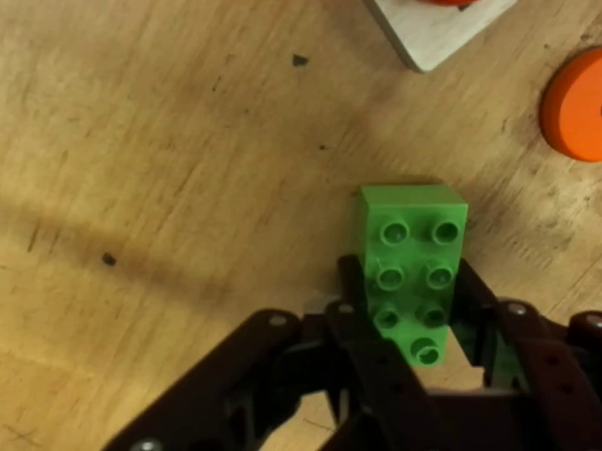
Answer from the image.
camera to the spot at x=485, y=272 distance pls 6.9 in
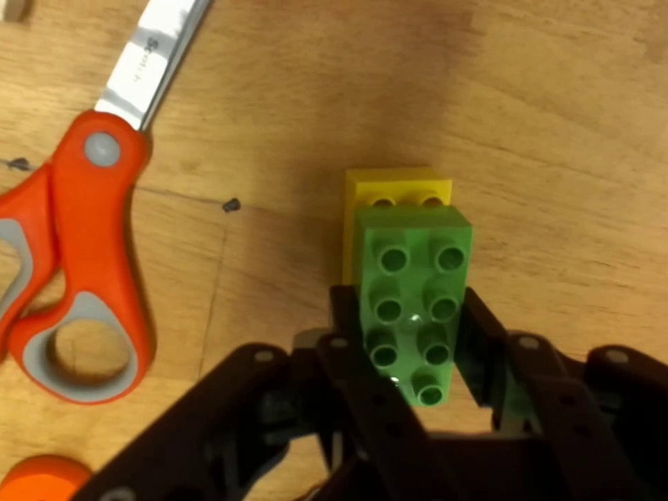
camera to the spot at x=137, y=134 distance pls 6.1 in
